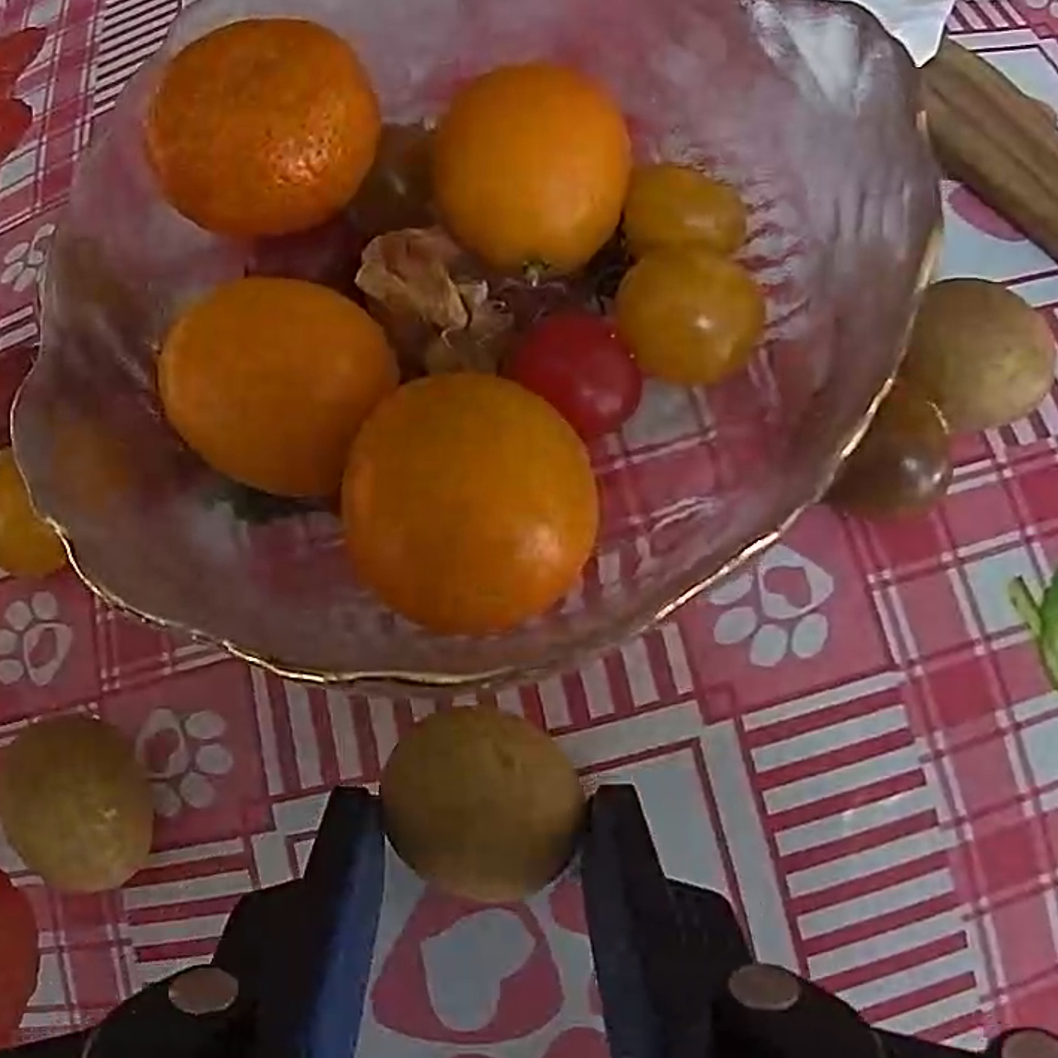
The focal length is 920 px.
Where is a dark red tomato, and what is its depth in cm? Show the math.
Location: (578, 364)
Edges: (531, 328), (633, 409)
Size in the image = sqrt((633 - 531)^2 + (409 - 328)^2) = 130 px
Real size: about 1.9 cm
Depth = focal length * real size / size in the image = 920 * 1.9 / 130 = 13.4 cm
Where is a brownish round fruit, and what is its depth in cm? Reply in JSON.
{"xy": [479, 790], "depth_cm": 11.2}
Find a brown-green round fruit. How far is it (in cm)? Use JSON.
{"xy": [72, 790], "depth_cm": 12.5}
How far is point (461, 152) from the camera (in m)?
0.13
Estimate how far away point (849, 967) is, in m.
0.12
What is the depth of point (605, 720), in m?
0.13
